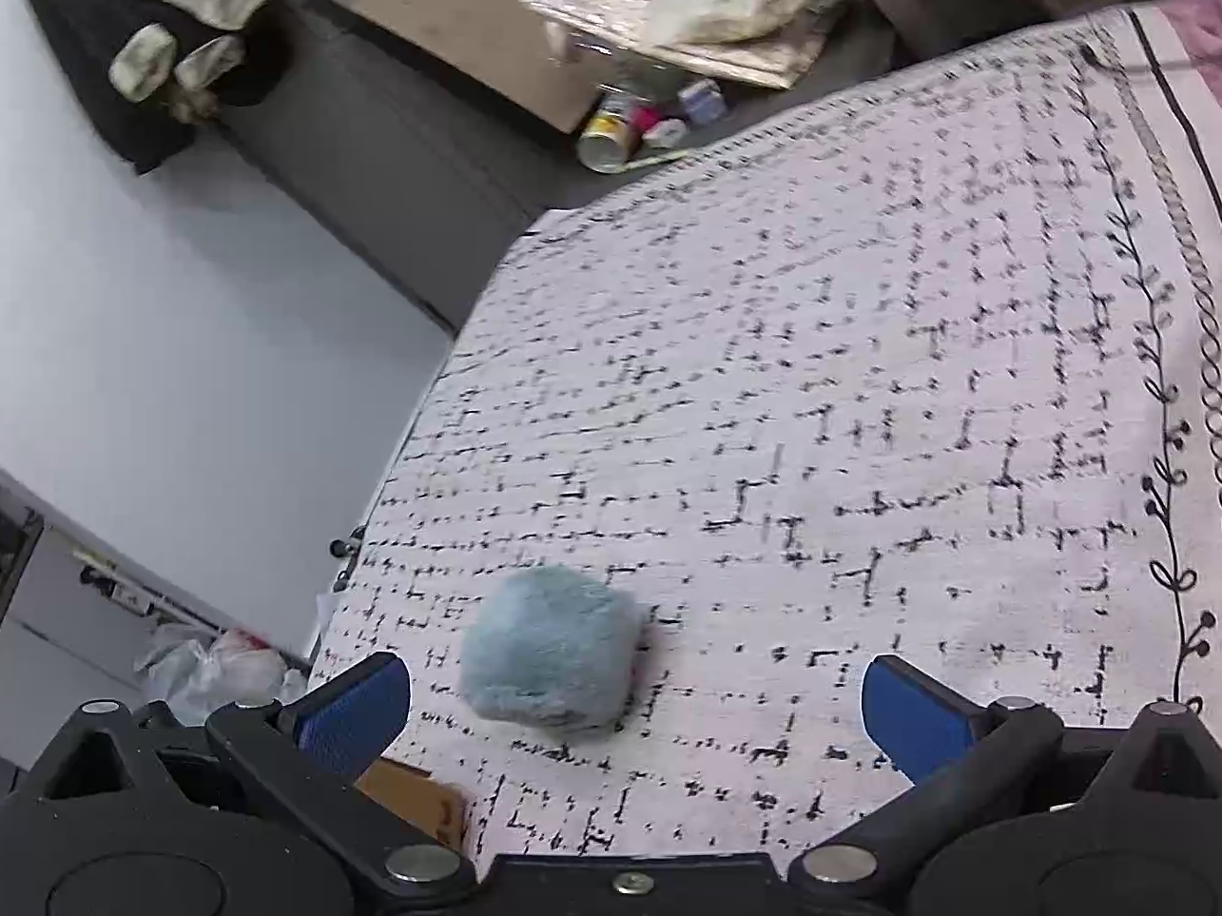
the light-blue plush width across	7.8 cm
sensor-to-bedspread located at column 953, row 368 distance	30.3 cm
